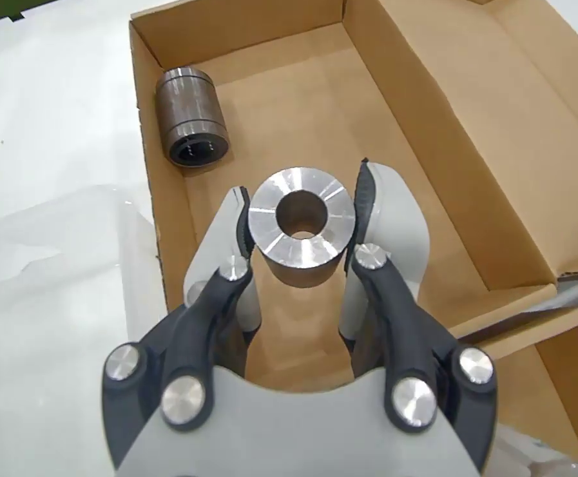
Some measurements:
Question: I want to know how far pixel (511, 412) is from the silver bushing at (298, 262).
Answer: around 21.0 centimetres

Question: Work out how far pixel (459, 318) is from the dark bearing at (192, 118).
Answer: around 22.8 centimetres

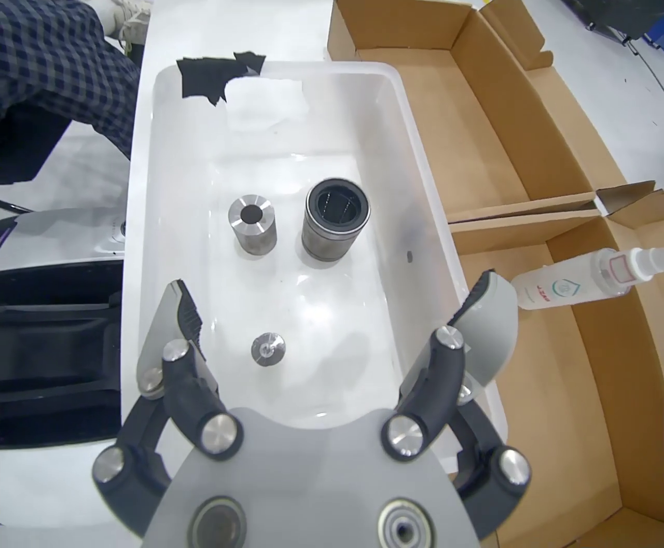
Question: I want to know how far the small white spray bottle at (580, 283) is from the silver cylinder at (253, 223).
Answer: around 27.2 centimetres

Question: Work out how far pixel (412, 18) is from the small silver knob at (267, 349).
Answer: around 46.3 centimetres

